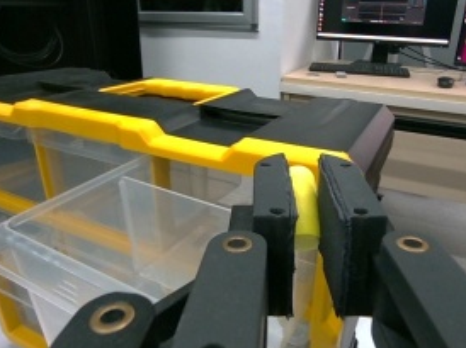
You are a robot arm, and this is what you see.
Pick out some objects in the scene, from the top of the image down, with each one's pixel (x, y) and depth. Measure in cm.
- black keyboard: [347, 67], 164.5 cm
- black computer mouse: [444, 82], 135.4 cm

